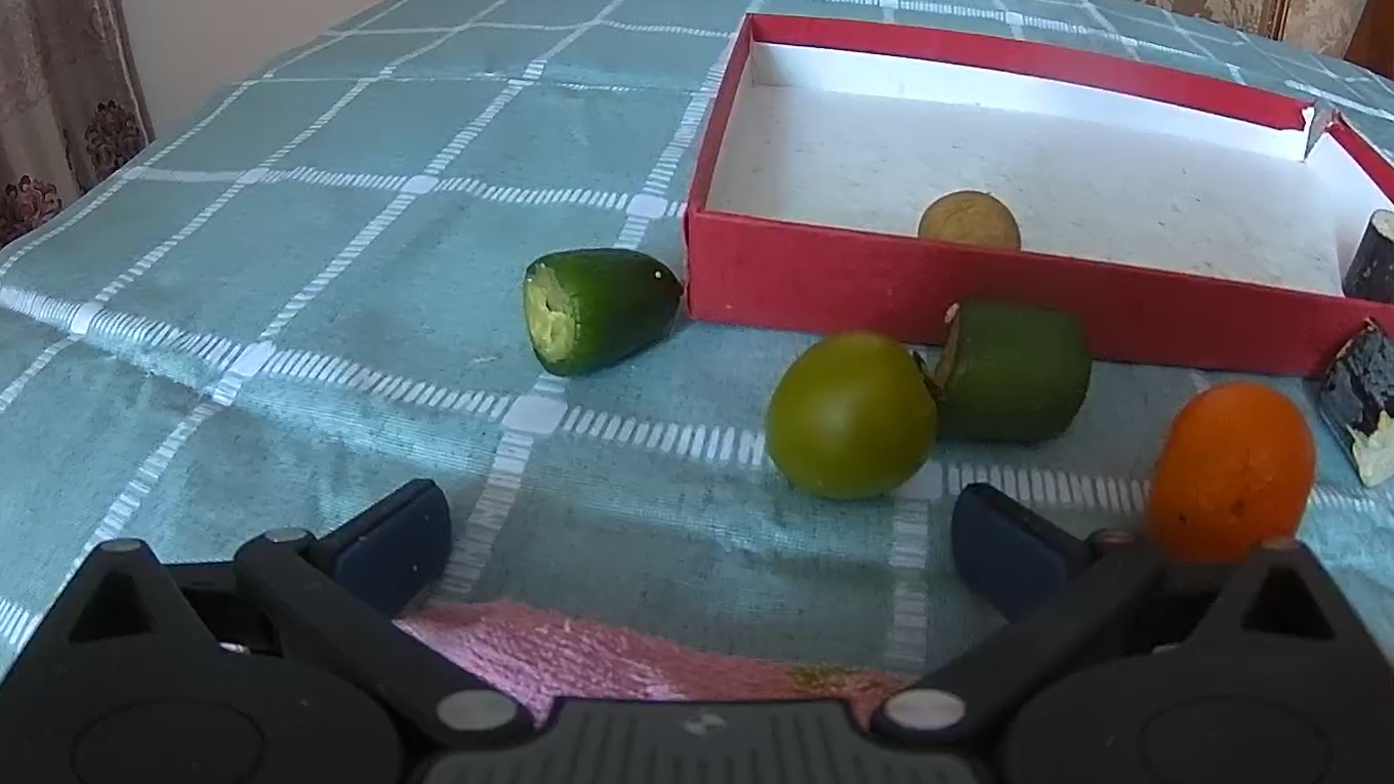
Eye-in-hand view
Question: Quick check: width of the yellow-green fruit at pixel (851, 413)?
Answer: The yellow-green fruit at pixel (851, 413): about 0.034 metres.

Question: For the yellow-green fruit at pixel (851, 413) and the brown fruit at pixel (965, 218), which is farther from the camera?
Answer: Farther: the brown fruit

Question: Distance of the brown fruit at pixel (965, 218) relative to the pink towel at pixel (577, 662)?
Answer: That's roughly 0.153 metres.

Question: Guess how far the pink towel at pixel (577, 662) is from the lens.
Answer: I'd say 0.113 metres.

